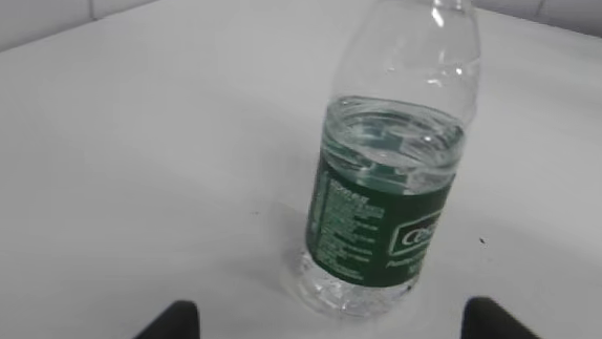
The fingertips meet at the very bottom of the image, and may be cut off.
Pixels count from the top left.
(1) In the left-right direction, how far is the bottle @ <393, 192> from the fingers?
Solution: Looks like 2.5 centimetres right.
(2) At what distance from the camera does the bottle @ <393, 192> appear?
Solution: It's about 19.9 centimetres away.
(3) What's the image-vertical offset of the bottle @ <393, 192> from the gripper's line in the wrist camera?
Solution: 0.2 centimetres up relative to the gripper axis.
